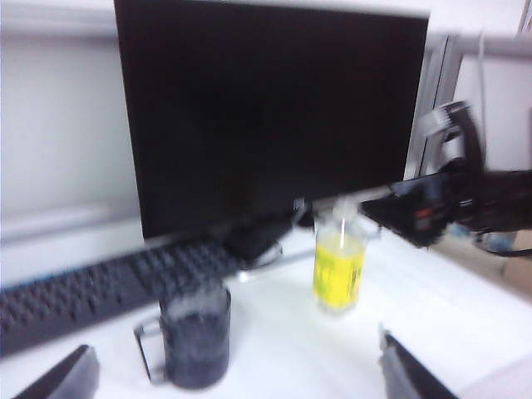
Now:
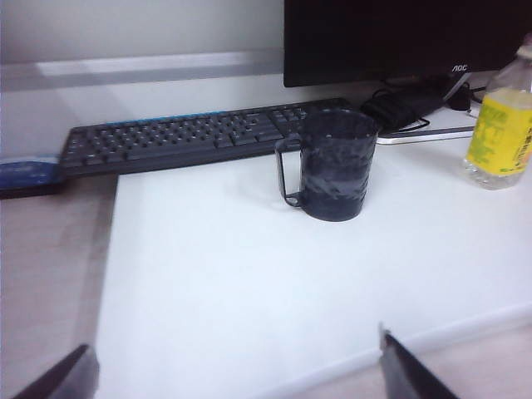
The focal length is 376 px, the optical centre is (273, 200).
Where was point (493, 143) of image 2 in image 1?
[329, 282]
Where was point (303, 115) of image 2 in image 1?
[168, 261]
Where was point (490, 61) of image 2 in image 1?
[321, 195]
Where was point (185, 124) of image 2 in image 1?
[38, 291]
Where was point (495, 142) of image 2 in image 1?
[331, 282]
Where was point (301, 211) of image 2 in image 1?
[169, 385]
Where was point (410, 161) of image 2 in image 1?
[269, 296]
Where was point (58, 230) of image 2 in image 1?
out of view
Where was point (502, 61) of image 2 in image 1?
[330, 194]
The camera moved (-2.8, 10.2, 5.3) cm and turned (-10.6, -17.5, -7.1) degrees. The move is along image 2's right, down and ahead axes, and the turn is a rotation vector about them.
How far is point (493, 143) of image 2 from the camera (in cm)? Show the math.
Match in image 1: (329, 282)
Lens distortion: small
Without the rotation = (329, 282) rotated by (10.6, 17.5, 7.1) degrees = (445, 229)
Disparity in y = 229 - 143 = 86 px
Pixels from centre = 229 - 200 = 29 px
Depth = (focal length * move down - pixels from centre * move ahead) / disparity = (376 * 10.2 - 29 * 5.3) / 86 = (3835.2 - 153.7) / 86 = 3681.5 / 86 = 42.8 cm
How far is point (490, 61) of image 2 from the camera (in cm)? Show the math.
Match in image 1: (321, 195)
Lens distortion: small
Without the rotation = (321, 195) rotated by (10.6, 17.5, 7.1) degrees = (454, 135)
Disparity in y = 135 - 61 = 74 px
Pixels from centre = 135 - 200 = -65 px
Depth = (focal length * move down - pixels from centre * move ahead) / disparity = (376 * 10.2 - (-65) * 5.3) / 74 = (3835.2 - (-344.5)) / 74 = 4179.7 / 74 = 56.5 cm
